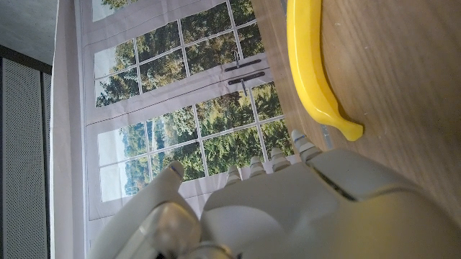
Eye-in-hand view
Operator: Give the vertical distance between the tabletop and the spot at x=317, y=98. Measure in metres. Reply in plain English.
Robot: Its height is 0.020 metres.
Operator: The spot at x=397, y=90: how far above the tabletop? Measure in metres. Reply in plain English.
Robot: It's 0.000 metres up.
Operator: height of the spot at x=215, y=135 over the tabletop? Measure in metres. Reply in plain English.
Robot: Its height is 0.229 metres.
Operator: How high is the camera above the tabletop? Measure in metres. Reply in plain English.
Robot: The camera is at 0.102 metres.
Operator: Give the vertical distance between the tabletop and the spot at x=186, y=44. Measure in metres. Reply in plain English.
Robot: Its height is 0.265 metres.
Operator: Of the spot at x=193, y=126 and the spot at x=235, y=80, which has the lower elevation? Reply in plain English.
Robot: It's the spot at x=235, y=80.
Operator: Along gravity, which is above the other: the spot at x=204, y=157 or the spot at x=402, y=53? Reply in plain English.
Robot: It's the spot at x=204, y=157.
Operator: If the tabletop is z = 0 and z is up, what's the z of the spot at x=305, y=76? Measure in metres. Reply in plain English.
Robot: It's 0.026 metres up.
